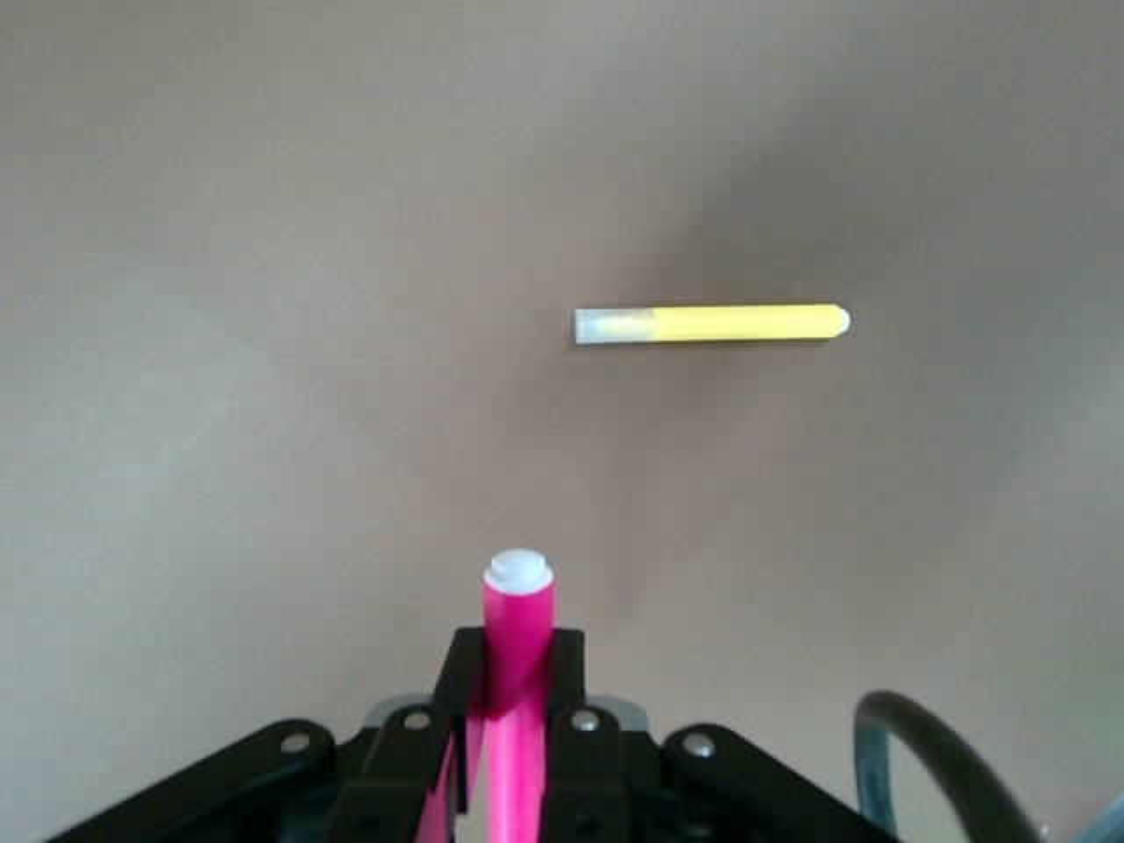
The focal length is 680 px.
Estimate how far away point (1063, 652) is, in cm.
41.3
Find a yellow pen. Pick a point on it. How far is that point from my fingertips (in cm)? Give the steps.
Where the fingertips would meet: at (521, 671), depth ≈ 16.4 cm
Yellow pen: at (710, 325), depth ≈ 31.7 cm
Ahead = object depth − fingertip depth = 31.7 − 16.4 = 15.3 cm
Right of the fingertips ≈ 7.8 cm
Down from the fingertips ≈ -10.6 cm
Straight-line distance = √(ahead² + right² + down²) = √(15.3² + 7.8² + (-10.6)²) = 20.2 cm
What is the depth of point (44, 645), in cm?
31.4
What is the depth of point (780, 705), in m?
0.39
